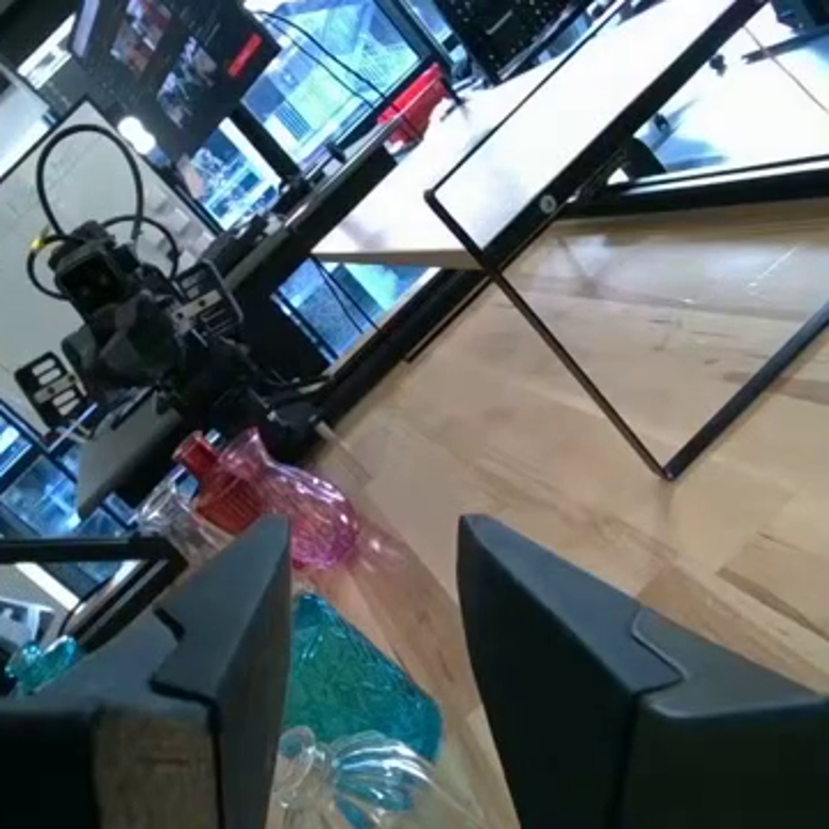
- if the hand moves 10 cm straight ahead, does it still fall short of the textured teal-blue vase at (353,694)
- yes
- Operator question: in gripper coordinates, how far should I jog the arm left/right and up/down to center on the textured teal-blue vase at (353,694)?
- right: 0.6 cm, down: 17.0 cm
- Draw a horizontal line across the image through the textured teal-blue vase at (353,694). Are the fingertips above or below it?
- above
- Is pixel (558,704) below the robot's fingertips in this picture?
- yes
